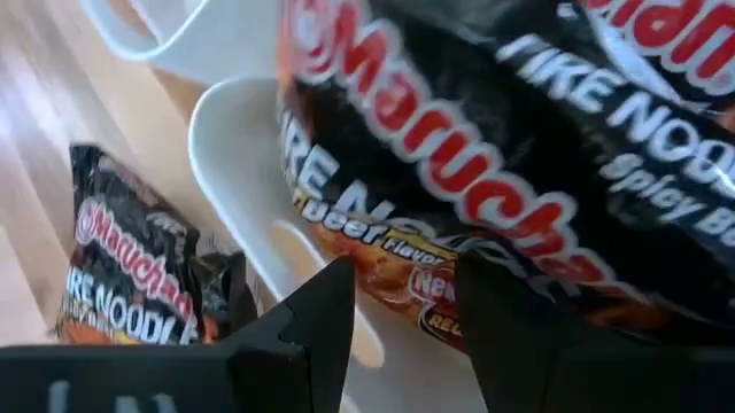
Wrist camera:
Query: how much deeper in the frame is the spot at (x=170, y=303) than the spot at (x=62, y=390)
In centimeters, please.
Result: 12.8
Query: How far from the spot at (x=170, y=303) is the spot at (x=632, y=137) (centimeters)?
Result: 17.7
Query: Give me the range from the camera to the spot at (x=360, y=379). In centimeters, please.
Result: 17.7
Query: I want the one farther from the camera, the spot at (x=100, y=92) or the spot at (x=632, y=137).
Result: spot at (x=100, y=92)
